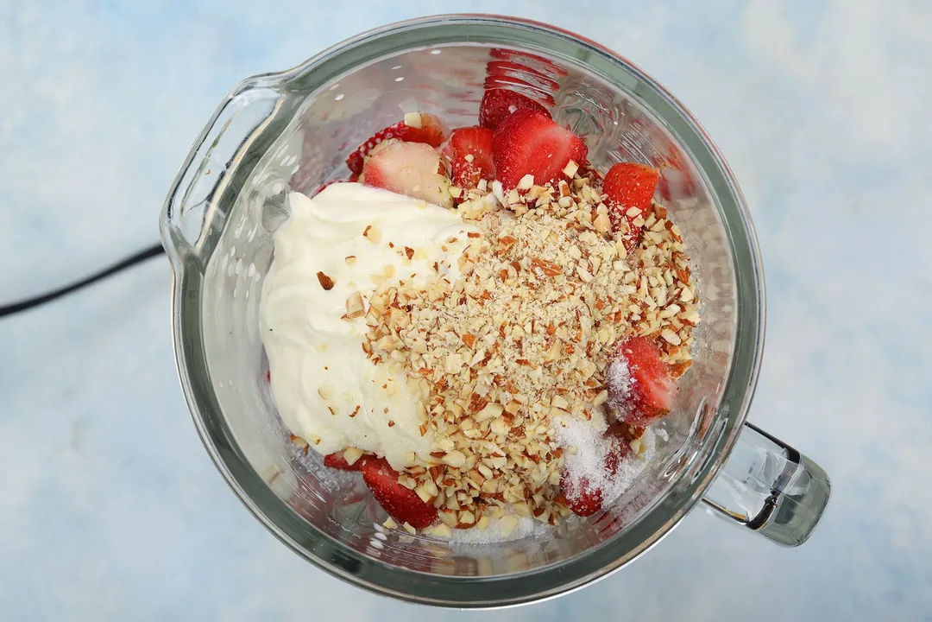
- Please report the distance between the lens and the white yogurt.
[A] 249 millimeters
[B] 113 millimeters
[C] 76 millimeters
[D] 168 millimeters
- A
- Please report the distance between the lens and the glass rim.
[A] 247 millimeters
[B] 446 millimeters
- A
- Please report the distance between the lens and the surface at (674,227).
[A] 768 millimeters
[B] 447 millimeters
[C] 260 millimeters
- C
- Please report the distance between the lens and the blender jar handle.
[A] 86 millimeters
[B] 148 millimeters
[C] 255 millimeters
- C
